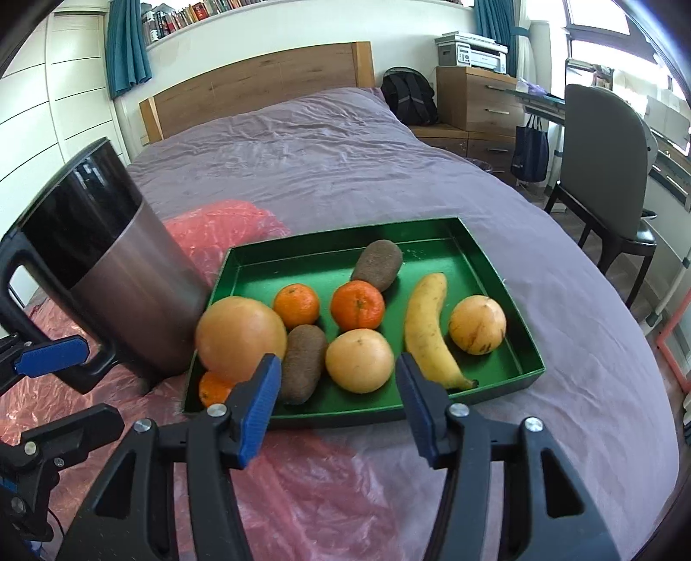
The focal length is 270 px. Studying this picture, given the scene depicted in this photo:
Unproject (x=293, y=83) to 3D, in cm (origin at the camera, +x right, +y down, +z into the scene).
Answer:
(-26.5, -124.9, 123.9)

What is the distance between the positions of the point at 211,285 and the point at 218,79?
165.6cm

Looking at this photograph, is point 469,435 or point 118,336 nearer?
point 469,435

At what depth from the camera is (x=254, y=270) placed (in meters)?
0.33

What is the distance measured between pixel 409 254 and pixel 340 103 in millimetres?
1177

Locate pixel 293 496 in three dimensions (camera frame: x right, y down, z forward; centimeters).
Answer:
(-2.8, 13.3, 13.2)

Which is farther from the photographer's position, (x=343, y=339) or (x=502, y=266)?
(x=502, y=266)

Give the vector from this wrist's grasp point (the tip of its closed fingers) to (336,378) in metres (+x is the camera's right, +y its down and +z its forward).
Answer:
(-0.001, 0.031, 0.068)

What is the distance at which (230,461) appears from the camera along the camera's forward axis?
0.06 metres

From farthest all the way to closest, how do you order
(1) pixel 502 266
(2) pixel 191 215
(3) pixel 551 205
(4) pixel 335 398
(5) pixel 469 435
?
(3) pixel 551 205, (2) pixel 191 215, (1) pixel 502 266, (4) pixel 335 398, (5) pixel 469 435

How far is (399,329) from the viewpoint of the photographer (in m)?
0.24

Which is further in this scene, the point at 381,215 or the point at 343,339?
the point at 381,215

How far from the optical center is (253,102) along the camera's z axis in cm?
128.3

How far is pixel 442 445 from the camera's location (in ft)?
0.22

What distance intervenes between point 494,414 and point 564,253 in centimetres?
28.7

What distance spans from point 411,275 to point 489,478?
252mm

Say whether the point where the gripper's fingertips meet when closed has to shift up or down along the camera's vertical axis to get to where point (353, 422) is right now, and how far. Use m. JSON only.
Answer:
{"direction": "down", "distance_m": 0.059}

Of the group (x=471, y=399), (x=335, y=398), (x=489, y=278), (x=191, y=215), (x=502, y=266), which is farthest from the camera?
(x=191, y=215)

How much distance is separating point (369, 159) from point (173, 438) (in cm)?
65.7

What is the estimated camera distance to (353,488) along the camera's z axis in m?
0.14

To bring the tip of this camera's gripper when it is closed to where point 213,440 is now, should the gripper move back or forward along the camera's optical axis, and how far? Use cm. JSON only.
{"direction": "back", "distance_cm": 6.8}

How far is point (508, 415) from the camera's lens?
0.521 feet

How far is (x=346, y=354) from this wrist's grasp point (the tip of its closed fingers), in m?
0.07

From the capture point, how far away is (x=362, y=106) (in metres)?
1.08

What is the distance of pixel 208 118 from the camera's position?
1.30 metres

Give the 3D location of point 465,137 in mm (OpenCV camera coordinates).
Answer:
(758, -902, 1249)

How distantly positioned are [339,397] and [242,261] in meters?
0.22
